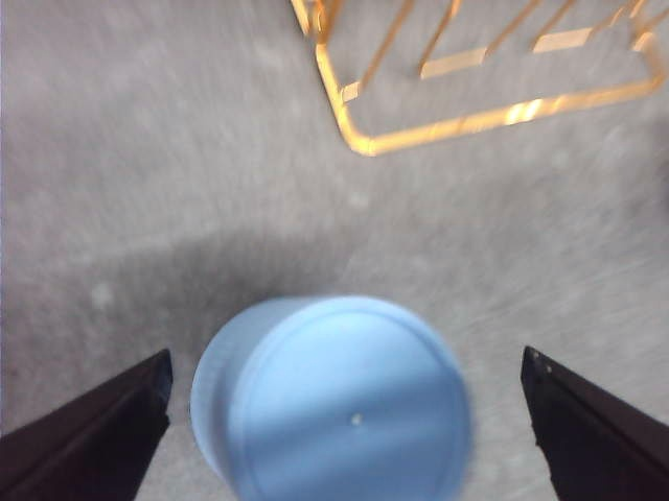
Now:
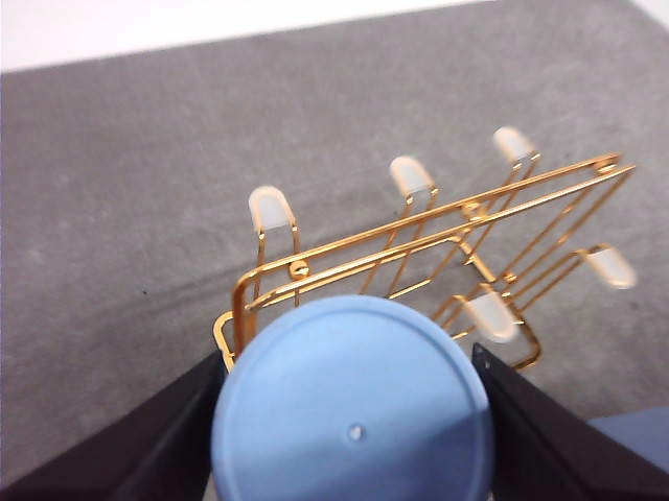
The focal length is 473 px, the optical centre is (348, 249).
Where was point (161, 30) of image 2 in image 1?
out of view
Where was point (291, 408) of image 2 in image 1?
moved
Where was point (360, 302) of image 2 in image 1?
moved
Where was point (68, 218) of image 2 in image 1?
out of view
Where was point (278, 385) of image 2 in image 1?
moved
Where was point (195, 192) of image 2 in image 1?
out of view
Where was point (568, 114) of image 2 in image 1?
out of view
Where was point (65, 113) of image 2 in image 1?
out of view
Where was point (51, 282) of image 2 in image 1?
out of view
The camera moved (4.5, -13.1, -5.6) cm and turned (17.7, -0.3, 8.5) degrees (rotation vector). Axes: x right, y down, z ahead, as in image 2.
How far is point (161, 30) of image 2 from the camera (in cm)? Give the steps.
Match in image 1: out of view, so can't triangulate
Depth by eye: about 50.9 cm
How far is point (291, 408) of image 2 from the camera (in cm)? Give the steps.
Match in image 1: it moved, so can't triangulate
Depth by eye: about 8.8 cm
